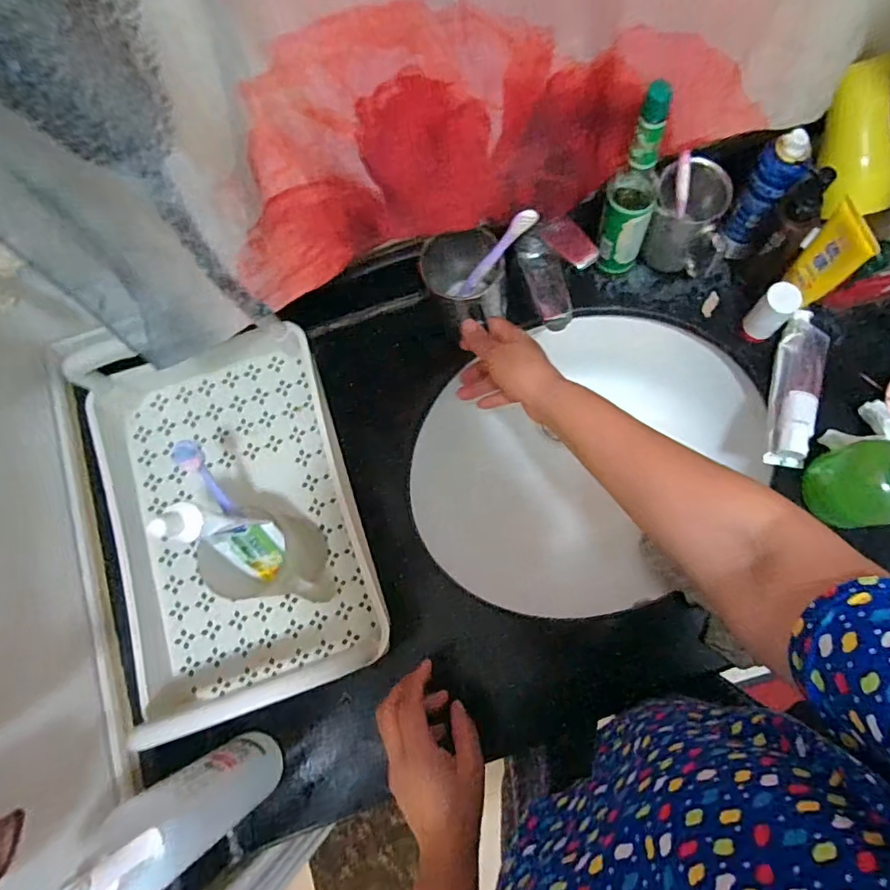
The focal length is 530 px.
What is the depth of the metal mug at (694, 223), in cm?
59.2
